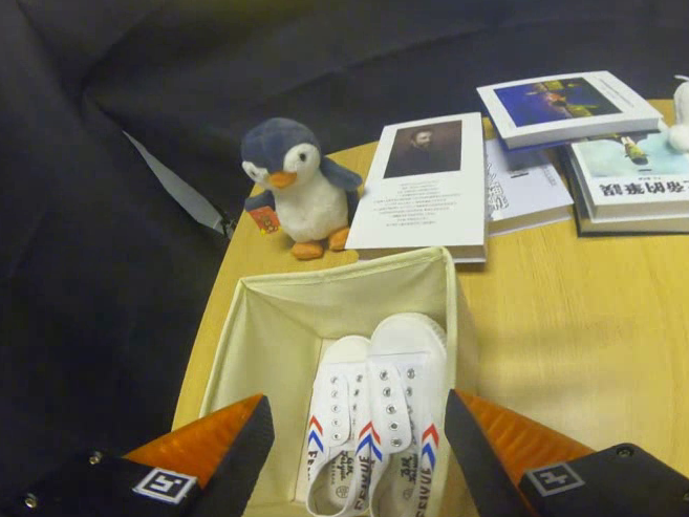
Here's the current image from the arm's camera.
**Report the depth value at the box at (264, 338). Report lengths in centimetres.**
Depth: 33.2 cm.

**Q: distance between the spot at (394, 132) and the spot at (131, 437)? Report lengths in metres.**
My estimate is 1.042 m.

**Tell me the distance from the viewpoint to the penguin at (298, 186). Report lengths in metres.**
Somewhere near 0.446 m.

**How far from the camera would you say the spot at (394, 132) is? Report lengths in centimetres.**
The camera is 53.6 cm from the spot at (394, 132).

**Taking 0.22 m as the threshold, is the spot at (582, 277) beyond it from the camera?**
yep

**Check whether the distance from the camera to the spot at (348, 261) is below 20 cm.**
nope

